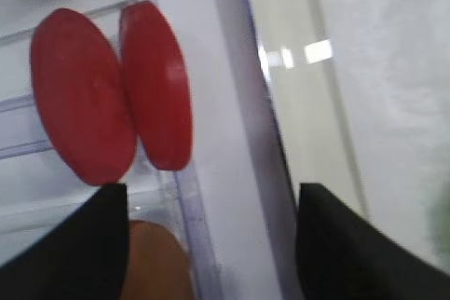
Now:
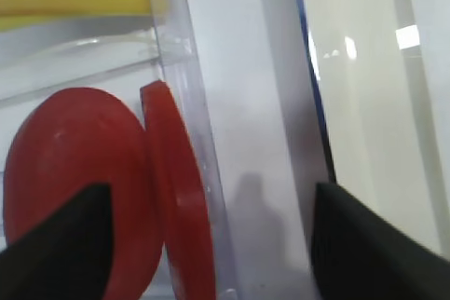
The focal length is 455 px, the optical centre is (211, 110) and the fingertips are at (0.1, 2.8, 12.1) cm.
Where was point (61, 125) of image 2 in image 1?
[65, 34]
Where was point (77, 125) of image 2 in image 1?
[75, 36]
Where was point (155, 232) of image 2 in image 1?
[130, 128]
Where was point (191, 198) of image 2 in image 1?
[177, 71]
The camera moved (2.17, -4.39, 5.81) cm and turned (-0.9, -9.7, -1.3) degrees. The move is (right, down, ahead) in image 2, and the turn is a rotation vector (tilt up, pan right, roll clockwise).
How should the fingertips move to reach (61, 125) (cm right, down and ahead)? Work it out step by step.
Same point in image 1: (65, 34)
Lens distortion: small
Without the rotation = (65, 34) rotated by (0.9, 9.7, 1.3) degrees = (148, 27)
Shift in y = 27 - 125 = -98 px
Pixels from centre = 27 - 110 = -83 px
Depth = (focal length × move down - pixels from centre × move ahead) / shift = (455 × (-4.39) - (-83) × 5.81) / (-98) = (-1997.45 - (-482.23)) / (-98) = -1515.22 / (-98) = 15.5 cm
Right of the camera = (x - centre x) × depth / focal length = (61 - 211) × 15.5 / 455 = -5.1 cm
Down from the camera = (y - centre y) × depth / focal length = (125 - 110) × 15.5 / 455 = 0.5 cm
Offset = (right, down, depth) - fingertips = (-5.1, 0.5, 15.5) - (0.1, 2.8, 12.1) = (-5.2, -2.3, 3.4) cm
Between the fingers? no
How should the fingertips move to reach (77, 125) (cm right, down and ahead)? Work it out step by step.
Same point in image 1: (75, 36)
Lens distortion: small
Without the rotation = (75, 36) rotated by (0.9, 9.7, 1.3) degrees = (157, 29)
Shift in y = 29 - 125 = -96 px
Pixels from centre = 29 - 110 = -81 px
Depth = (focal length × move down - pixels from centre × move ahead) / shift = (455 × (-4.39) - (-81) × 5.81) / (-96) = (-1997.45 - (-470.61)) / (-96) = -1526.84 / (-96) = 15.9 cm
Right of the camera = (x - centre x) × depth / focal length = (77 - 211) × 15.9 / 455 = -4.7 cm
Down from the camera = (y - centre y) × depth / focal length = (125 - 110) × 15.9 / 455 = 0.5 cm
Offset = (right, down, depth) - fingertips = (-4.7, 0.5, 15.9) - (0.1, 2.8, 12.1) = (-4.8, -2.3, 3.8) cm
Between the fingers? no
